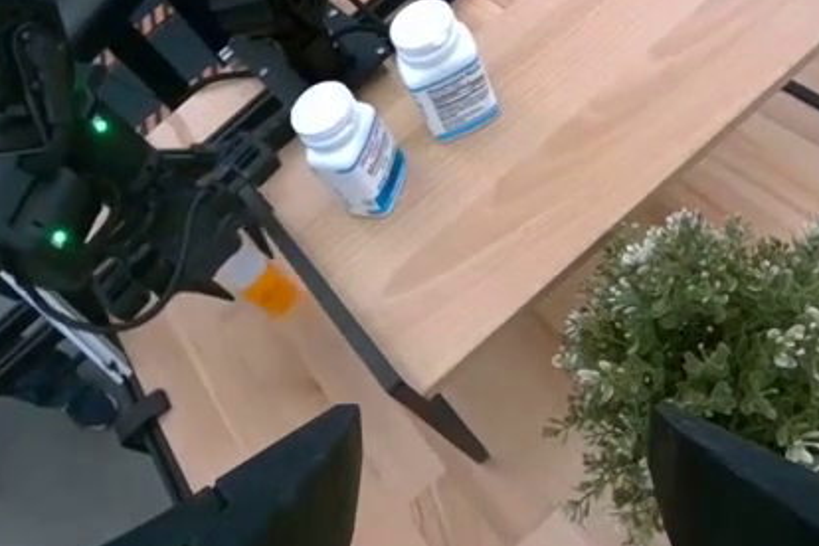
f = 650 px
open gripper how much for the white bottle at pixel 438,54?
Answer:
Roughly 1.9 in.
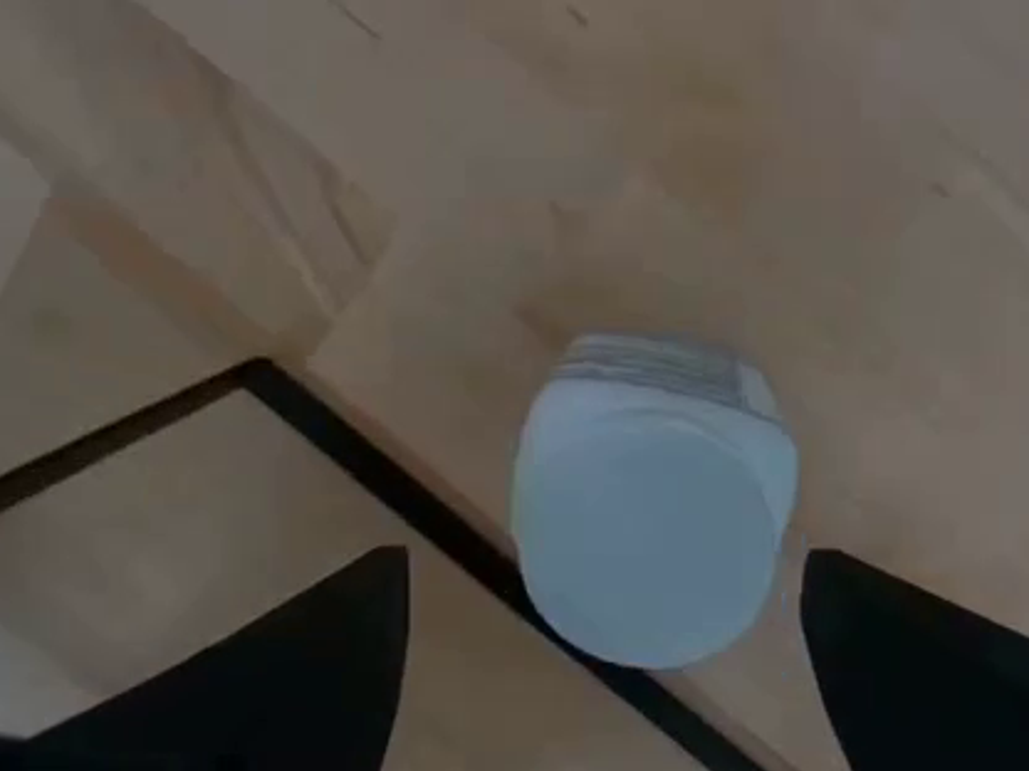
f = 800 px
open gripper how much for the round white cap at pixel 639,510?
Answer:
Roughly 1.6 in.
